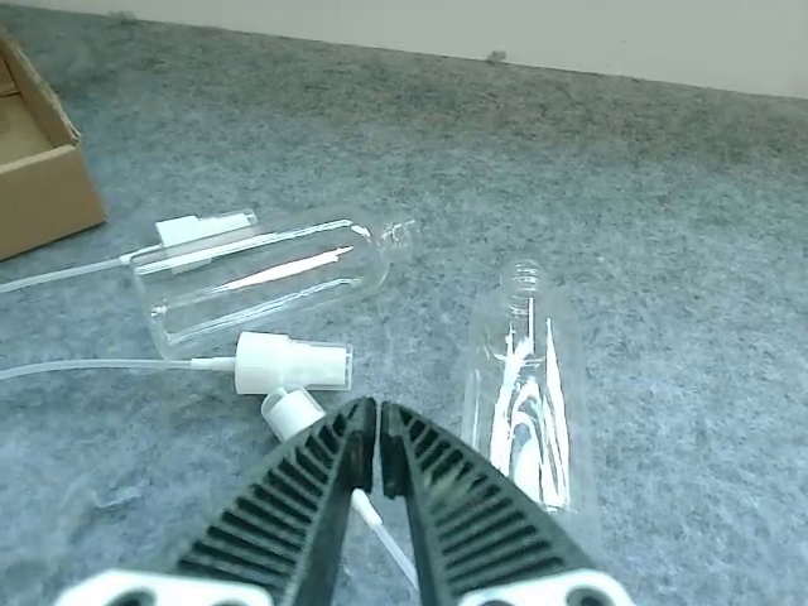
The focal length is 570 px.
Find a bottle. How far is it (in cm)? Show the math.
Pixel: (525, 419)
Edge pixels: (464, 419), (584, 405)
Size in pixels = √((584 − 464)² + (419 − 405)²) = 121 px
Physical size ≈ 4.7 cm
Depth = focal length × physical size ÷ size in pixels = 570 × 4.7 ÷ 121 = 22.1 cm
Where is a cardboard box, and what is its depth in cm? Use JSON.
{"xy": [48, 196], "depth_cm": 23.9}
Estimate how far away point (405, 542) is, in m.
0.180
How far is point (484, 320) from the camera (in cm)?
24.2
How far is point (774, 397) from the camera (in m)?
0.226
